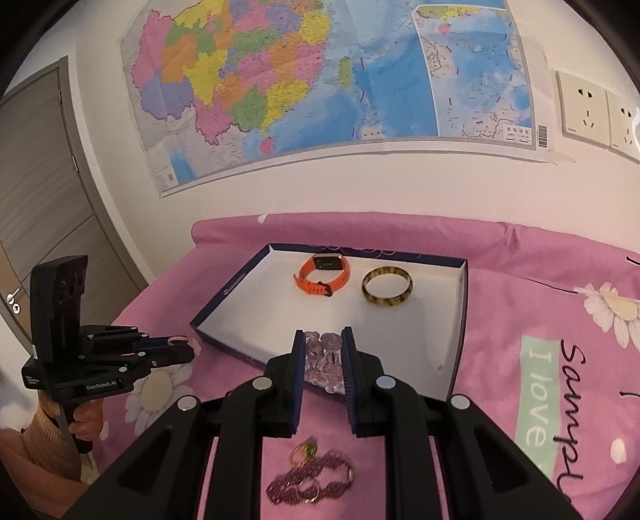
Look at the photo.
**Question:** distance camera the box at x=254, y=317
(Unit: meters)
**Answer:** roughly 0.307m

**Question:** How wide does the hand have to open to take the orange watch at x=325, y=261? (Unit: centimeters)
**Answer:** roughly 6.9cm

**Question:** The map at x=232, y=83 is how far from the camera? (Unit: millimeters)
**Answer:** roughly 311mm

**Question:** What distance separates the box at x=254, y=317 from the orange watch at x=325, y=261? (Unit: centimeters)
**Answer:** roughly 12.1cm

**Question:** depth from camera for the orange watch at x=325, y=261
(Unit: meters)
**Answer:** roughly 0.334m

